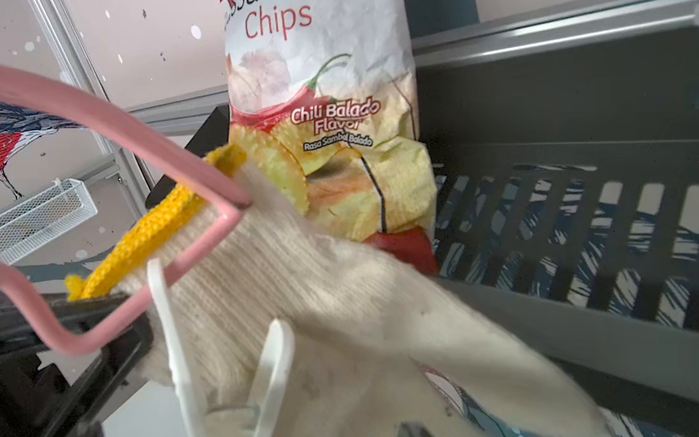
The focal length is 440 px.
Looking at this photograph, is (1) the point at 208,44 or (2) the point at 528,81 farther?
(1) the point at 208,44

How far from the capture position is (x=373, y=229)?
24.3cm

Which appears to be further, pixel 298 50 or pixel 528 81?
pixel 528 81

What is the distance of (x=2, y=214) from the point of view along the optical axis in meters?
0.570

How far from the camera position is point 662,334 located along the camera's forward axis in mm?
140

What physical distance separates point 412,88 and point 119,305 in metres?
0.171

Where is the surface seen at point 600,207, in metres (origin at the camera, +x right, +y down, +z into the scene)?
(0.109, -0.006, 0.233)

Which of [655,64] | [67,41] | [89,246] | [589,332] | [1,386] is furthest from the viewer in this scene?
[89,246]

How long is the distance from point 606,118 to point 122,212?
2.384ft

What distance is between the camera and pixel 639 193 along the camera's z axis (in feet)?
0.751

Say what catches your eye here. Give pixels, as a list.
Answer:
- knitted glove (326, 318)

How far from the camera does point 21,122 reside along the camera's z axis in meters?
0.592

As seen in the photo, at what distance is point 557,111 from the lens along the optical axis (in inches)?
9.84

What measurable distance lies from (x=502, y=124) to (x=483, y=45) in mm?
45

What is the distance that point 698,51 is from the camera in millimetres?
202

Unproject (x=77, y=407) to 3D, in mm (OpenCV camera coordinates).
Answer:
(-86, 57, 126)

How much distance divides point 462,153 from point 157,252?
216mm

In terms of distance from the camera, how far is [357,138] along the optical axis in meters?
0.237
